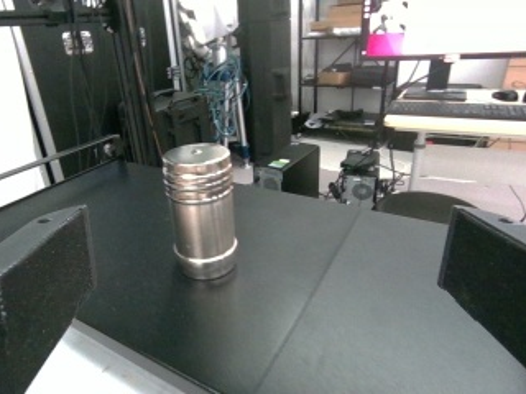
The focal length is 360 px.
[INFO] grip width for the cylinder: 1.4 in
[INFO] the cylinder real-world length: 3.4 in
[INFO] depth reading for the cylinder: 8.2 in
